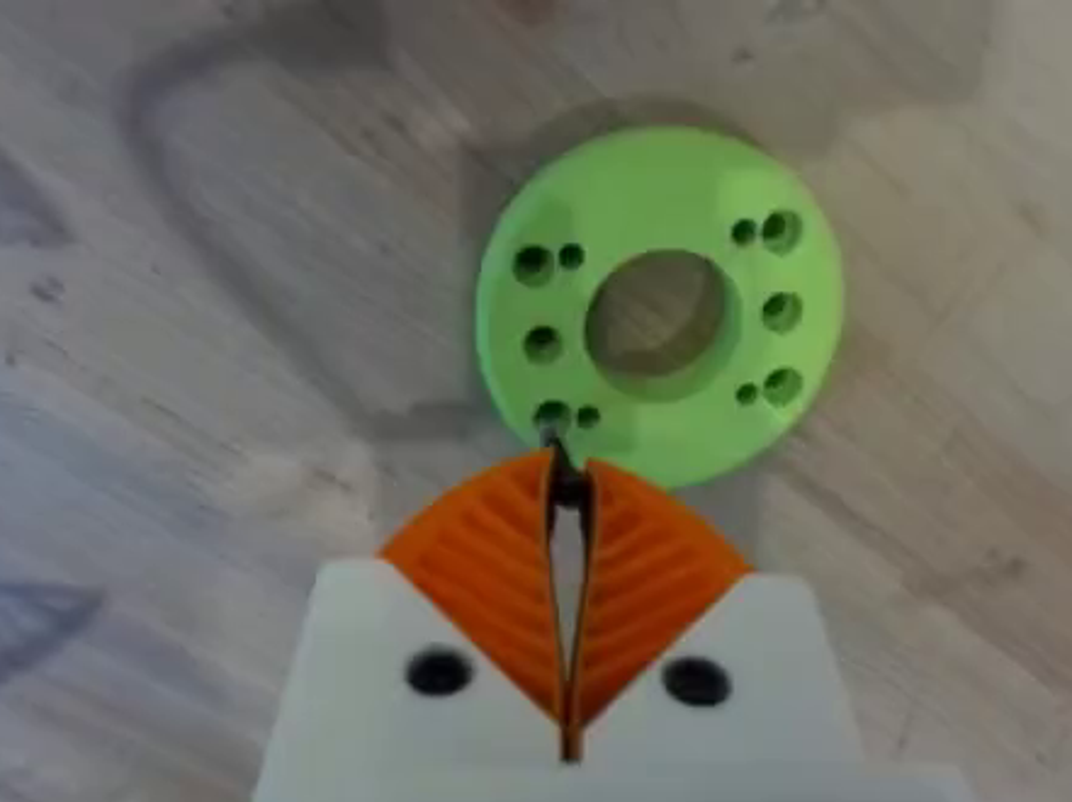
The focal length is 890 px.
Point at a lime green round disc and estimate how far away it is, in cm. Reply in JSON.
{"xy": [657, 190], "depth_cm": 19.4}
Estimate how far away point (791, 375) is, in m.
0.22
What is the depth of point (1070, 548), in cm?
26.8
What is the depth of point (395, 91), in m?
0.20
